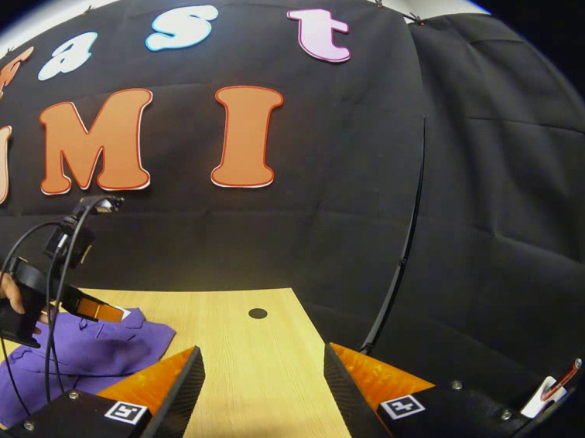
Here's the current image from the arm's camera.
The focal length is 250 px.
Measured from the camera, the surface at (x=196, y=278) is 27.8 inches away.
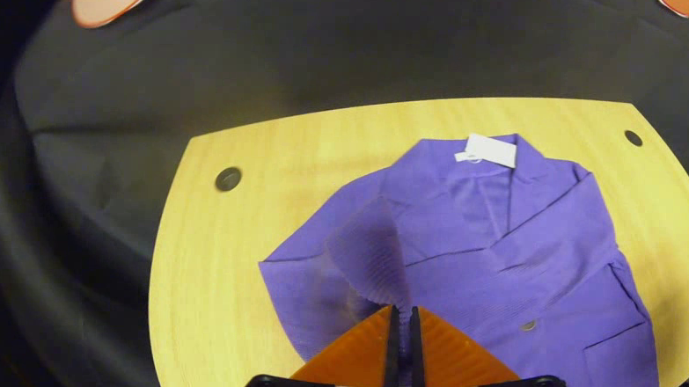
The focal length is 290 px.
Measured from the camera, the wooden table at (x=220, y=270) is 16.2 inches away.
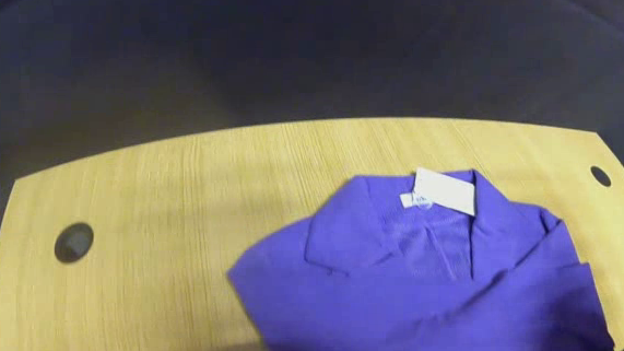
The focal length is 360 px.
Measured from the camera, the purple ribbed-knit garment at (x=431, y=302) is 12.5 inches away.
